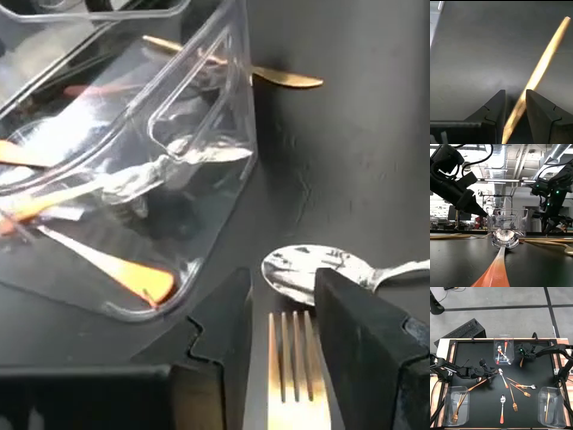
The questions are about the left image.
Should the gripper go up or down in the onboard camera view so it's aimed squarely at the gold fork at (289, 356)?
down
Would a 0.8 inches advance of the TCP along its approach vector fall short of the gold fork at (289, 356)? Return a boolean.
true
